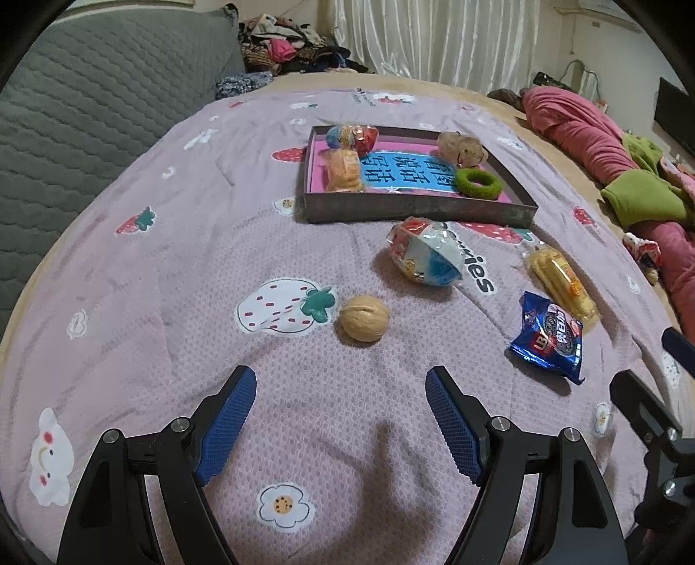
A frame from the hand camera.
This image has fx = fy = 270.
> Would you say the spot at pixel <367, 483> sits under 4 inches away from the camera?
no
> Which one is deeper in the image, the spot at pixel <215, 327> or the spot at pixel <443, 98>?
the spot at pixel <443, 98>
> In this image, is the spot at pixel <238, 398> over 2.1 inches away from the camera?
yes
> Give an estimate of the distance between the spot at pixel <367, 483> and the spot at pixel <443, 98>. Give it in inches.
43 inches
